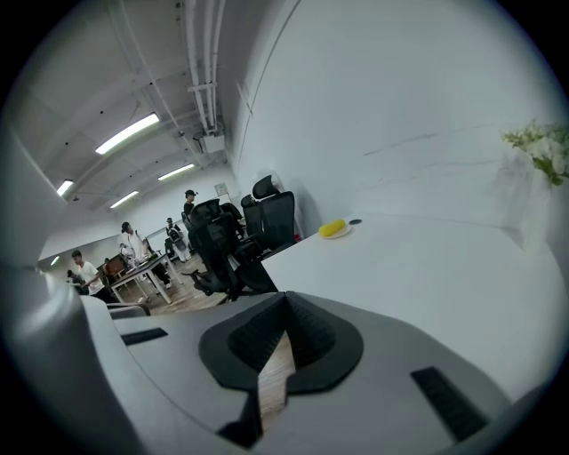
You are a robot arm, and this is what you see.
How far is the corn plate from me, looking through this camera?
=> ~61.5 cm
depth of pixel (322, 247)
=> ~54.6 cm
